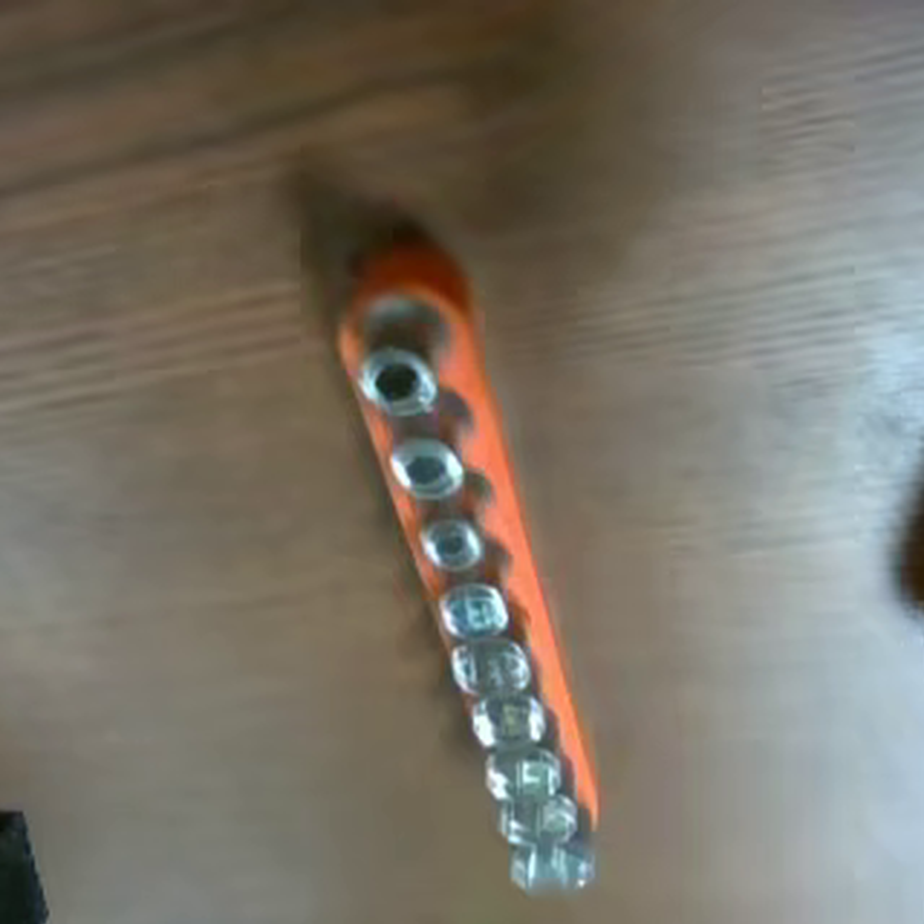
(1) If we only count the gripper's forward direction, how far is the orange socket rail from the fingertips? I need it in centimeters. Leave out the unit.
Solution: 4.3
(2) In the wrist view, how should the gripper be shifted to sit in line with the orange socket rail? I need it in centimeters.
Solution: 0.8 to the left, then 5.1 up
